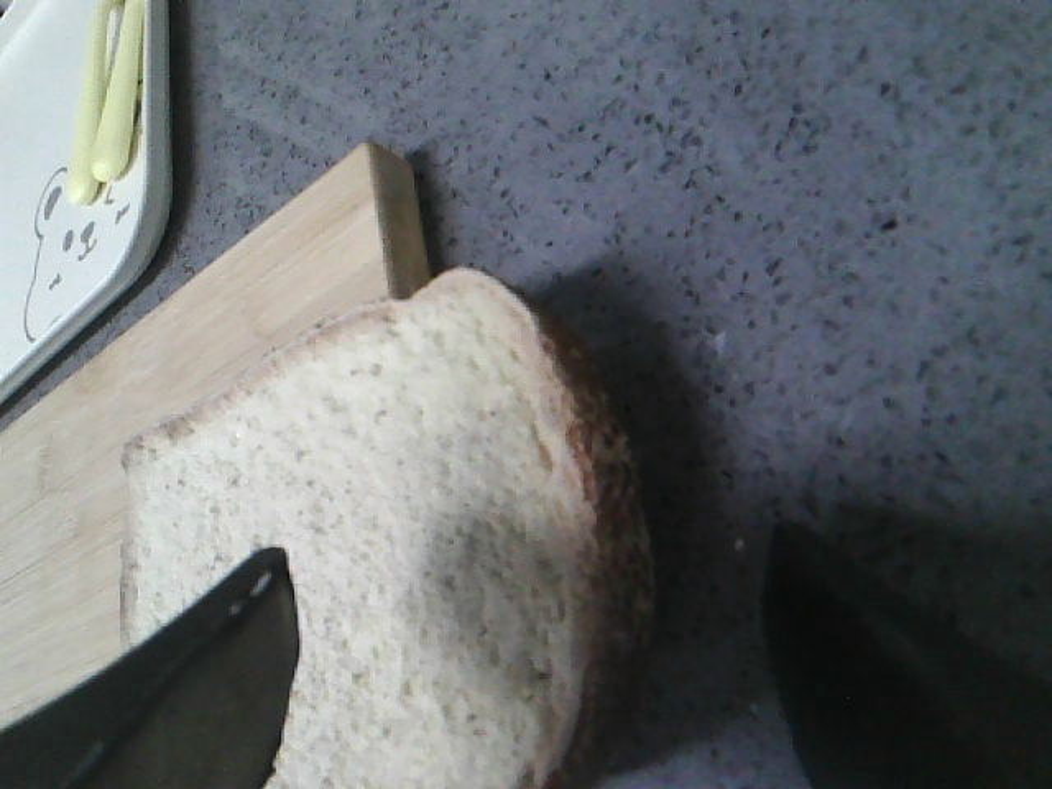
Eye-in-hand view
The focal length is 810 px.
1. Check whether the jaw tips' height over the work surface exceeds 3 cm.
Yes.
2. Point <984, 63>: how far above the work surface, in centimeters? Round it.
Its height is 0 cm.
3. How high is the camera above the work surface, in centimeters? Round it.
It's 14 cm up.
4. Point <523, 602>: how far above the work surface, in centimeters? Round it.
Its height is 3 cm.
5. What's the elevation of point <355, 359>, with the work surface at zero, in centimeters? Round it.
It's 3 cm up.
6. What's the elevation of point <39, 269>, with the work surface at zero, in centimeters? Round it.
It's 0 cm up.
